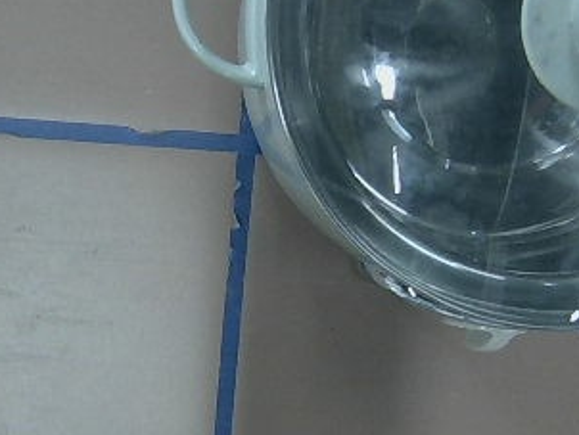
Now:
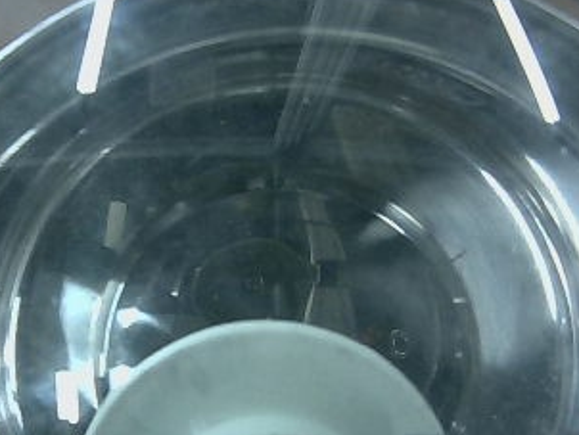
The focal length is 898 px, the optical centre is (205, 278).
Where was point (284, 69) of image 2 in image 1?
out of view
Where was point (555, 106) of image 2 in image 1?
out of view
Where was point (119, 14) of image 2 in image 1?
out of view
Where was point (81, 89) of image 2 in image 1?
out of view
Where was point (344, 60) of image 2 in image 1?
out of view
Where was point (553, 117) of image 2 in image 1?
out of view
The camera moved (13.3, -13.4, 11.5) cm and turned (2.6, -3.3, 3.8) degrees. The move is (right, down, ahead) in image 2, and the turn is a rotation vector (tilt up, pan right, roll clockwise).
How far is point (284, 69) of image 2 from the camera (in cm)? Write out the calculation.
Match in image 1: out of view, so can't triangulate
Estimated depth ≈ 20.4 cm
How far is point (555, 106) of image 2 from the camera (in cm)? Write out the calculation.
Match in image 1: out of view, so can't triangulate
Estimated depth ≈ 19.6 cm
